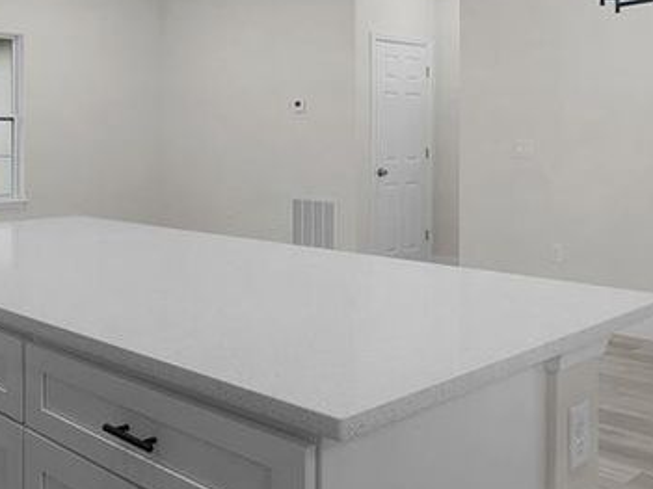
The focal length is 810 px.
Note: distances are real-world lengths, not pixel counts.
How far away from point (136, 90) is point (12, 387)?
21.9 feet

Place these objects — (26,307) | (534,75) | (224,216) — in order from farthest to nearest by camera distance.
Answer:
(224,216)
(534,75)
(26,307)

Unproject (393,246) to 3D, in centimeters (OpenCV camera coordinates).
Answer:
(57, -1, 704)

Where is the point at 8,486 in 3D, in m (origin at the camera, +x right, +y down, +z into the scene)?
(-0.64, 0.48, 1.67)

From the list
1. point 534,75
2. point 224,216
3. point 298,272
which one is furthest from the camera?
point 224,216

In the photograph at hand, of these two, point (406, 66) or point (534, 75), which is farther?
point (406, 66)

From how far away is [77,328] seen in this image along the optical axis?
4.70ft

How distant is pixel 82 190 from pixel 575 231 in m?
4.61

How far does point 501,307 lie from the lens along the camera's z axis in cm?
163

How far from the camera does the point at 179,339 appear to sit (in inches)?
53.9

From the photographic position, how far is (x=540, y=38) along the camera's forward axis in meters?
5.14

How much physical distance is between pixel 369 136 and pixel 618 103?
2.24 meters

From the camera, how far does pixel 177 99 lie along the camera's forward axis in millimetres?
7967

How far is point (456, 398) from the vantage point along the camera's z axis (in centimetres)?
130

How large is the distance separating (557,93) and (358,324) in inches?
159

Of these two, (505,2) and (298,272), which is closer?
(298,272)

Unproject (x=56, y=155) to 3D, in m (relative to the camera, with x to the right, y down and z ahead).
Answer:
(-2.50, -0.84, 7.35)

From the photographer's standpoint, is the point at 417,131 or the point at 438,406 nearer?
the point at 438,406

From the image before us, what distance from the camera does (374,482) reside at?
3.83ft

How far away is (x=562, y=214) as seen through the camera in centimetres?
518

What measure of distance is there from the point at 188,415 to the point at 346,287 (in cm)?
68

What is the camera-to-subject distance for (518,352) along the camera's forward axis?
132 centimetres

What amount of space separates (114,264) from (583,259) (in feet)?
12.1
